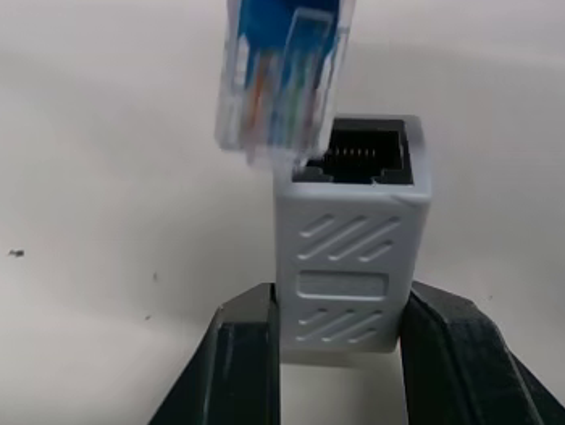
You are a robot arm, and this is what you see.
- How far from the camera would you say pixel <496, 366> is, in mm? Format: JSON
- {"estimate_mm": 71}
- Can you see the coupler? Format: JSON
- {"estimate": true}
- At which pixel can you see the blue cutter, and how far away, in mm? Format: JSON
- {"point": null, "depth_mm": null}
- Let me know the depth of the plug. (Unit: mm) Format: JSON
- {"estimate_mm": 67}
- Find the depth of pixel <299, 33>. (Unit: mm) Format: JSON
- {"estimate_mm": 66}
